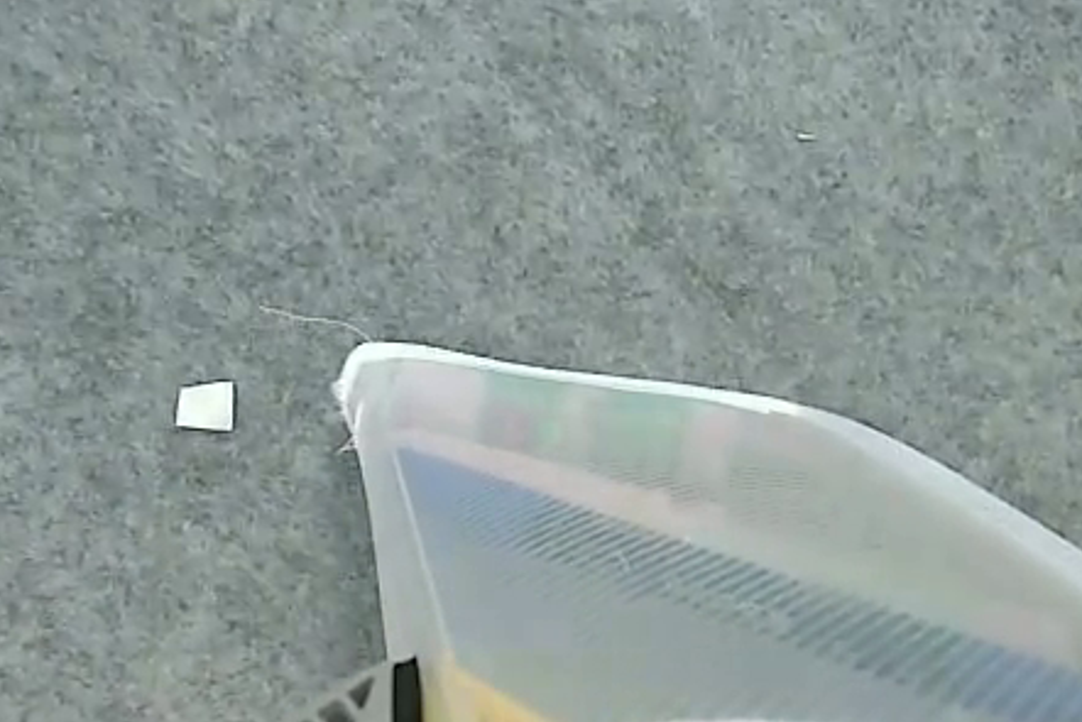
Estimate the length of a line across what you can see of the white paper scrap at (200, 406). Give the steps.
True span ~ 1.5 cm
Opposite edges: (175, 406), (236, 406)
Span in pixels = 236 - 175 = 61 px
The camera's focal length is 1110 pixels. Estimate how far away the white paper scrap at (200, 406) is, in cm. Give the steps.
Depth = focal length * true span / span in pixels = 1110 * 1.5 / 61 = 27.3 cm
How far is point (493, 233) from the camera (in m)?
0.30
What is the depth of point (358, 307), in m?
0.29
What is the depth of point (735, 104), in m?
0.31
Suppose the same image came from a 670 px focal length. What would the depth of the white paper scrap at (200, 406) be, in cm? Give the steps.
Depth = focal length * true span / span in pixels = 670 * 1.5 / 61 = 16.5 cm
